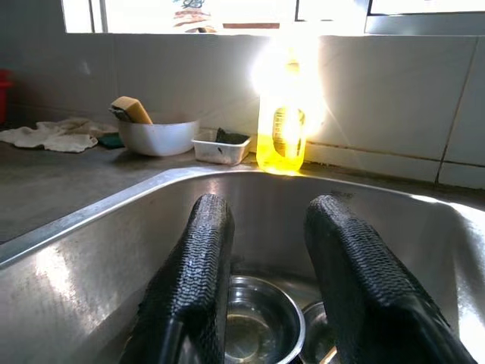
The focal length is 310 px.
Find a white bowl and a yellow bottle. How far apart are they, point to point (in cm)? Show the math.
White bowl: pixel (157, 139), depth ≈ 46.9 cm
Yellow bottle: pixel (280, 153), depth ≈ 44.5 cm
Gap in the image plane ≈ 18.7 cm
Depth gap = 46.9 - 44.5 = 2.4 cm
Distance = √(gap in the image plane² + depth gap²) = √(18.7² + 2.4²) = 18.9 cm
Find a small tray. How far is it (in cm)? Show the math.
Position in the image: (213, 152)
Edge pixels: (193, 143), (248, 152)
Apparent size = √((248 - 193)² + (152 - 143)²) = 56 px
Actual size ≈ 8.7 cm
Depth = focal length · actual size / apparent size = 310 · 8.7 / 56 = 48.2 cm
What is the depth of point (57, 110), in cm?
72.4
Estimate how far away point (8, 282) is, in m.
0.226
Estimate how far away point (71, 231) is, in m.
0.273
